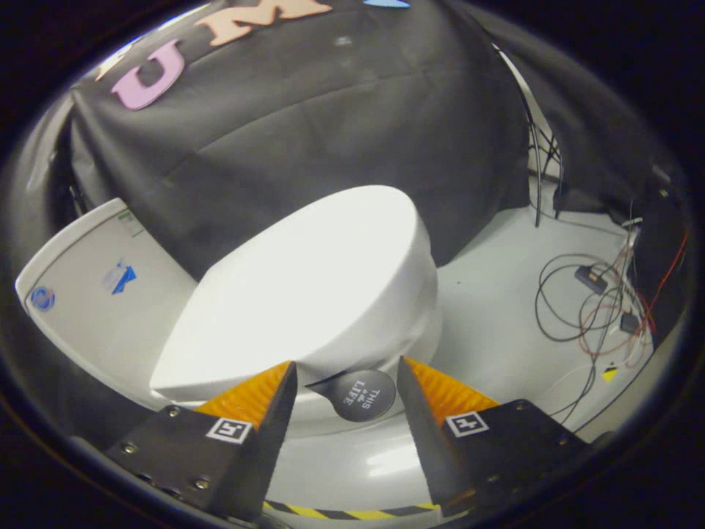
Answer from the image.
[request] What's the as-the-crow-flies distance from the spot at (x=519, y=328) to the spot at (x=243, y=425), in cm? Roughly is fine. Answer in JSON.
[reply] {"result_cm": 66}
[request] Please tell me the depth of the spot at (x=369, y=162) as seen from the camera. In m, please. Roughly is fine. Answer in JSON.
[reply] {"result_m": 0.61}
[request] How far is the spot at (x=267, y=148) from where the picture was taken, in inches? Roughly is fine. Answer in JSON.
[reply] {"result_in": 22}
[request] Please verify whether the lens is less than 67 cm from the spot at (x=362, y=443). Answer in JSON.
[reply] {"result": true}
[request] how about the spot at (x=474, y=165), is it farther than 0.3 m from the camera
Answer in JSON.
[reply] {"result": true}
